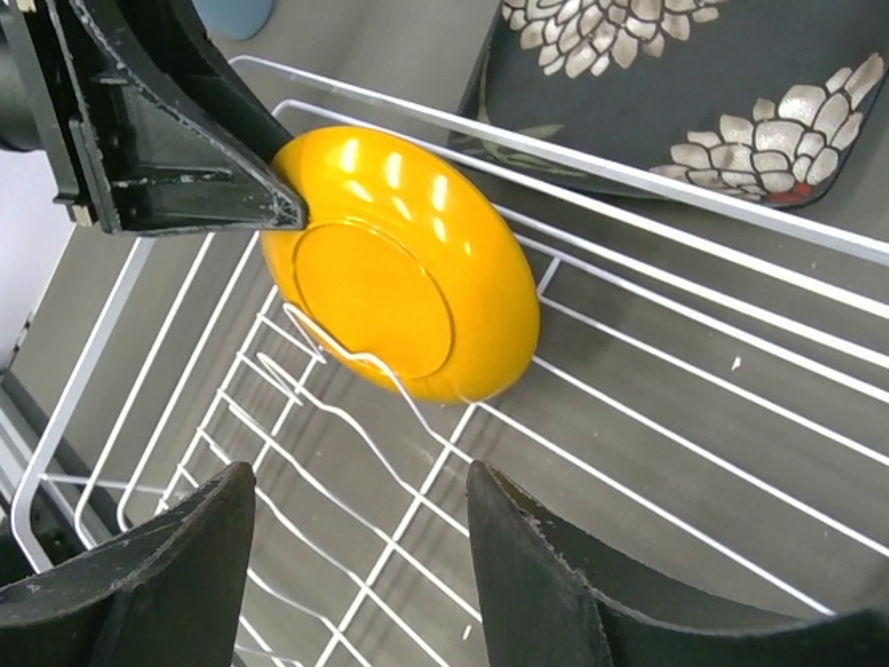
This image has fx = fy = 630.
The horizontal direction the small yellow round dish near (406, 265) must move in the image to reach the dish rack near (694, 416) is right.
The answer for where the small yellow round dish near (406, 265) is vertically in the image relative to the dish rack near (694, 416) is up.
